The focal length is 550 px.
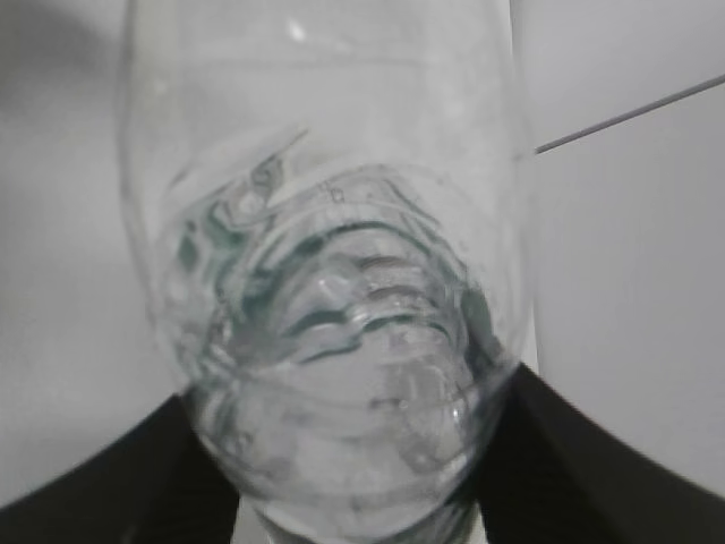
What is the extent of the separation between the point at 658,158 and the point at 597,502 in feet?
1.166

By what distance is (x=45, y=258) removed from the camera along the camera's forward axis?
0.188 meters

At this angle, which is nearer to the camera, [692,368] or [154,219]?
[154,219]

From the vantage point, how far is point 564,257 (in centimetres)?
39.8

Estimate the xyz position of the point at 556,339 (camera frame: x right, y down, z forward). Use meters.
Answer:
(0.134, 0.061, 0.389)

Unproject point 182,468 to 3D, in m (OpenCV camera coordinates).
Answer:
(-0.024, 0.029, 0.074)

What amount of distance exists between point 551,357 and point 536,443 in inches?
13.05

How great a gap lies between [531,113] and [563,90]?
1.21 inches

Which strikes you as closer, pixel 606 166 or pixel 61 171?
pixel 61 171

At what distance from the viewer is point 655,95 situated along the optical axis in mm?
378

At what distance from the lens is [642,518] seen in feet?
0.195

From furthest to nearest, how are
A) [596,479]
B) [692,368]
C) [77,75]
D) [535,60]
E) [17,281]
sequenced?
[535,60], [692,368], [77,75], [17,281], [596,479]

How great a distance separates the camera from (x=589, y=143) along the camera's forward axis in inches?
15.99

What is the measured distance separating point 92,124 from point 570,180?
32.1 centimetres

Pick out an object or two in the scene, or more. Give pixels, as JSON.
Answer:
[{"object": "bottle", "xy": [339, 340]}]

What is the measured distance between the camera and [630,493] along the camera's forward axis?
65 millimetres

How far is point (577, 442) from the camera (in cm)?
7.8

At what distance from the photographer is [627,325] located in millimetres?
355
